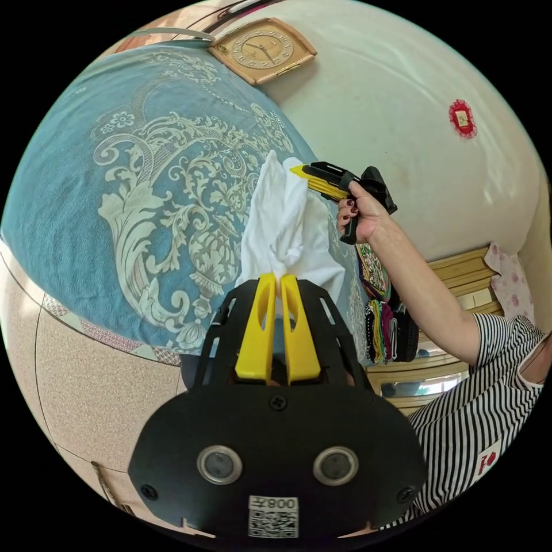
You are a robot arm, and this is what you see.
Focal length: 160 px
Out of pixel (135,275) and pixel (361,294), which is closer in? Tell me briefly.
Pixel (135,275), it seems.
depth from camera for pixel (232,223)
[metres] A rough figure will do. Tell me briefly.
Looks like 0.26 meters.
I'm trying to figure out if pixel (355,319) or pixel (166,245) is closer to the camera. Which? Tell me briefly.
Pixel (166,245), by the look of it.
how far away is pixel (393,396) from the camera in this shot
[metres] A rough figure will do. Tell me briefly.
Around 1.46 meters.
